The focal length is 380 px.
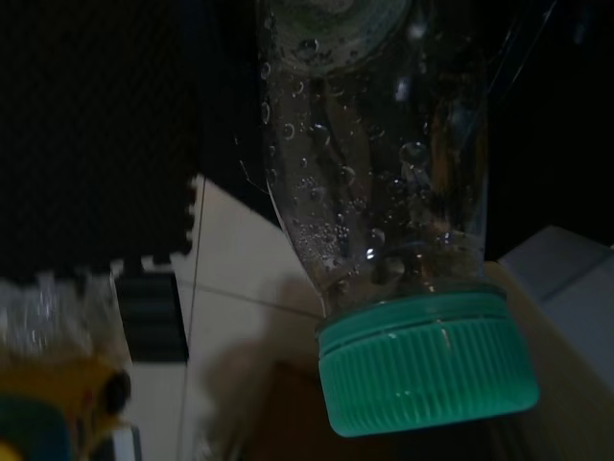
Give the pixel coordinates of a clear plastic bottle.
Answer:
(384,173)

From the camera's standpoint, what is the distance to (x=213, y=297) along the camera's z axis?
80.0 cm

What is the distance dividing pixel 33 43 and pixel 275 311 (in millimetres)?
582

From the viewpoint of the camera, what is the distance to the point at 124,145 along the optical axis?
0.60 metres

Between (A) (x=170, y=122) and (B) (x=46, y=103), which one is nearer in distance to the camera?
(B) (x=46, y=103)

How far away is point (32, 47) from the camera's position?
48.5cm

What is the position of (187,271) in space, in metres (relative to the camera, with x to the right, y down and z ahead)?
(-0.248, 0.070, 0.788)

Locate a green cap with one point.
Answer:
(427, 360)

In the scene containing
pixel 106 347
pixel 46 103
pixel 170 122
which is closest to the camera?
pixel 46 103

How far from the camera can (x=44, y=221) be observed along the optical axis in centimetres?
55.8

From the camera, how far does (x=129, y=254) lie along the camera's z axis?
68.0 centimetres

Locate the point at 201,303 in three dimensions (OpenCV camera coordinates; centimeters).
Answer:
(-22.3, 14.1, 80.8)

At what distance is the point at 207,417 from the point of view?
2.876ft

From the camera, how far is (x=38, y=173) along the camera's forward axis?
532mm

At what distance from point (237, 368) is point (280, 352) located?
10.7 centimetres

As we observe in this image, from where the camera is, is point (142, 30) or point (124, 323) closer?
point (142, 30)

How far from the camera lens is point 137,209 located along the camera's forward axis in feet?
2.15

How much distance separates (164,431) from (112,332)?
282 mm

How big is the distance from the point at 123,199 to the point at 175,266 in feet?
0.67
